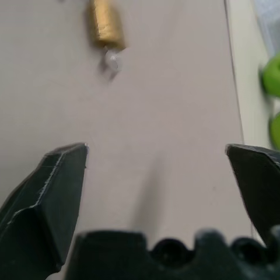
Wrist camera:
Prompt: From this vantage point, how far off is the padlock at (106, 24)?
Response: Around 137 millimeters.

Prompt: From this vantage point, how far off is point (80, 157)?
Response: Around 92 millimeters.

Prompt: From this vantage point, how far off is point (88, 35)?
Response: Around 140 millimeters.

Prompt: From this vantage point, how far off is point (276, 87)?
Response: Around 310 millimeters.

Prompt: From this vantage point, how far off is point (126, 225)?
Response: Around 135 millimeters.

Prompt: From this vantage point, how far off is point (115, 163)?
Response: Around 137 millimeters.

